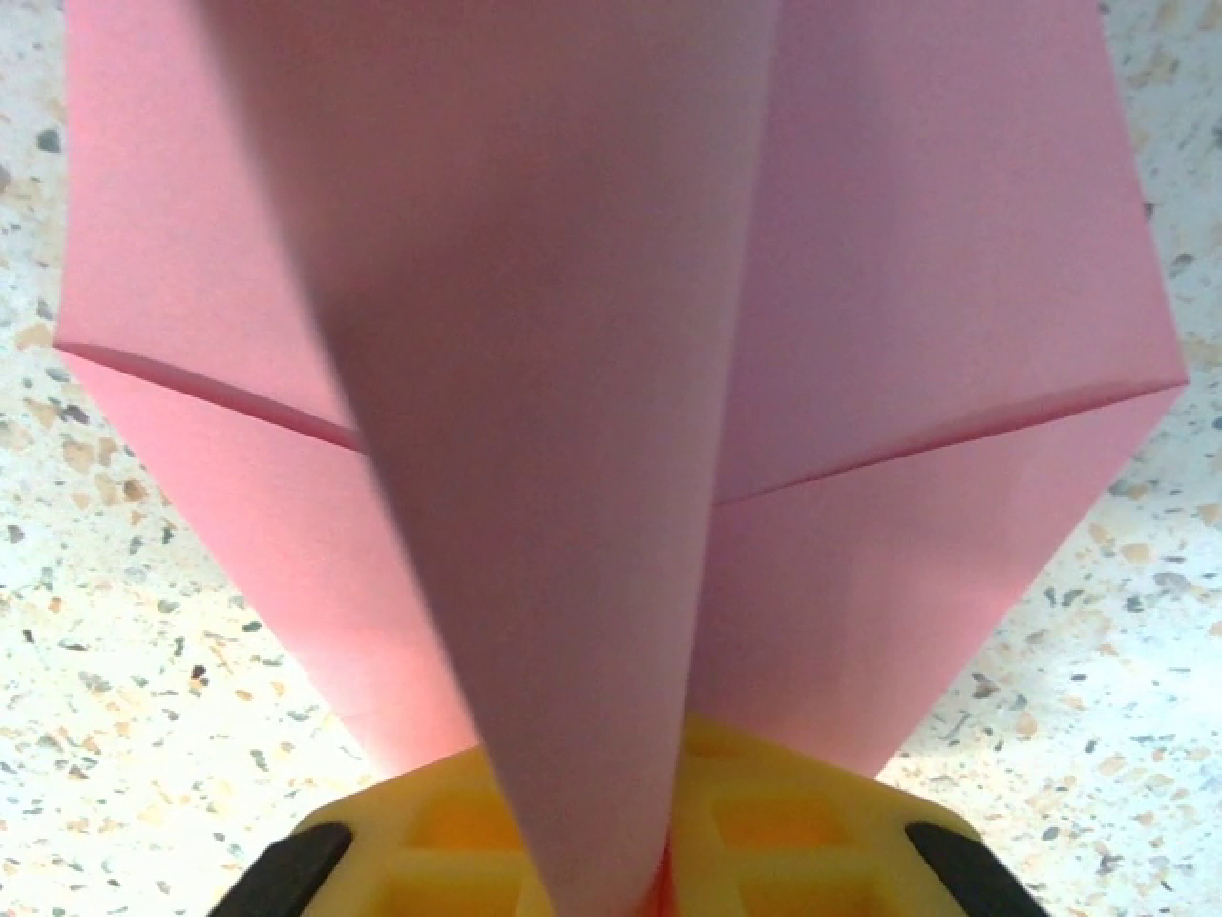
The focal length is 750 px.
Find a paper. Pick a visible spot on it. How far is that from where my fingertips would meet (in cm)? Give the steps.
Where the fingertips would meet: at (624, 744), depth ≈ 9.3 cm
Paper: at (957, 358), depth ≈ 7.3 cm
Forward = object depth - fingertip depth = 7.3 - 9.3 = -2.0 cm
Right of the fingertips ≈ 3.2 cm
Down from the fingertips ≈ -4.5 cm
Distance = √(forward² + right² + down²) = √((-2.0)² + 3.2² + (-4.5)²) = 5.9 cm
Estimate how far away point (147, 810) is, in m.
0.100
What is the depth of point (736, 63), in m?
0.063
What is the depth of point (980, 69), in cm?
6.4
